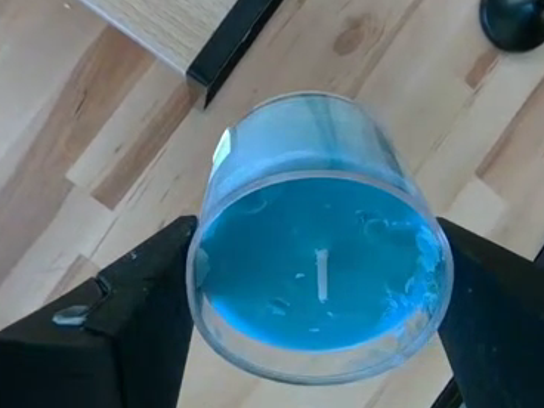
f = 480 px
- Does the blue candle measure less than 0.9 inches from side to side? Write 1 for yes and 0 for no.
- 0
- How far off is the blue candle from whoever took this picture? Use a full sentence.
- From where the picture was taken, the blue candle is about 3.6 inches away.
